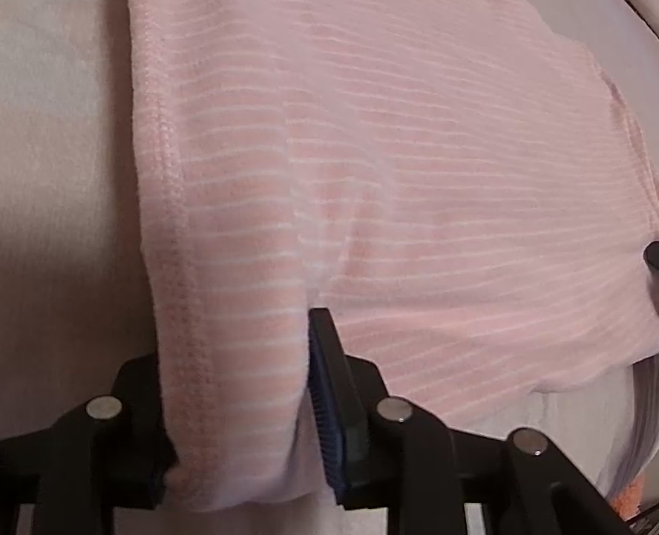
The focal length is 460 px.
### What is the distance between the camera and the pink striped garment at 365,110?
Approx. 15.4cm.

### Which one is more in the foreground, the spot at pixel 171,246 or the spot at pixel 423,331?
The spot at pixel 171,246.

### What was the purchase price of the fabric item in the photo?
The purchase price cannot be determined from the photo.

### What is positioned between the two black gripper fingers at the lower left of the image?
A portion of the pink striped fabric is between the two black gripper fingers.

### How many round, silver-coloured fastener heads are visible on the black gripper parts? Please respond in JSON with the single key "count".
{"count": 3}

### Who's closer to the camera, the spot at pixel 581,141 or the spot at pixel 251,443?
The spot at pixel 251,443.

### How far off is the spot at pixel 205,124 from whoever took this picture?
Approx. 9.9cm.

